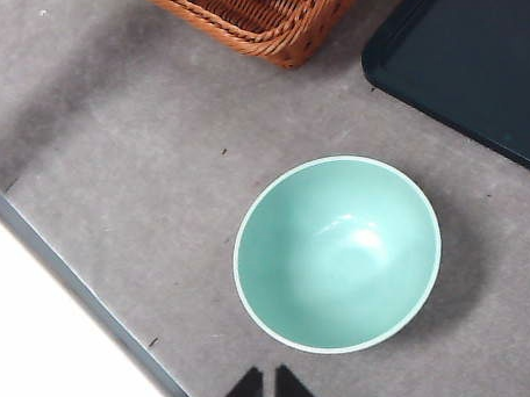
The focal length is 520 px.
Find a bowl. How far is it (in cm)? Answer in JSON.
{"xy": [337, 254], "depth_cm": 35.3}
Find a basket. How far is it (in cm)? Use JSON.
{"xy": [258, 11], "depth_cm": 44.2}
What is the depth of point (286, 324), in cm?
32.0
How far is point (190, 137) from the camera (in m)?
0.432
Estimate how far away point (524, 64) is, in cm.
35.2
